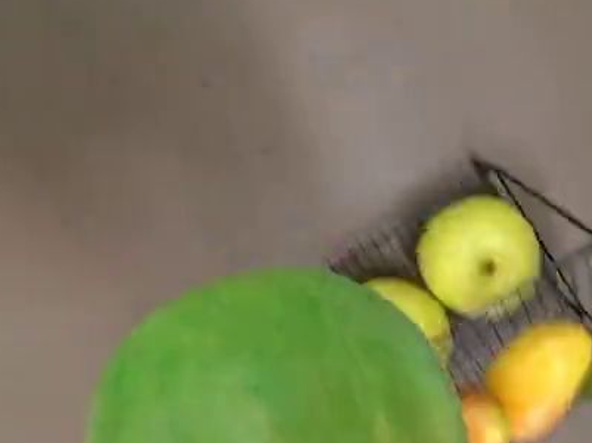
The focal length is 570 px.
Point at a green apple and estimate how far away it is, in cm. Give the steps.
Location: (479, 248)
Edges: (421, 274), (535, 234)
Span in the image = √((535 − 421)² + (274 − 234)²) = 121 px
Physical span ≈ 10.6 cm
Depth = focal length × physical span ÷ span in the image = 570 × 10.6 ÷ 121 = 49.9 cm
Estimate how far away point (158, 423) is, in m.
0.098
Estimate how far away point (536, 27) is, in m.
0.543
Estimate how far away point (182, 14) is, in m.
0.540
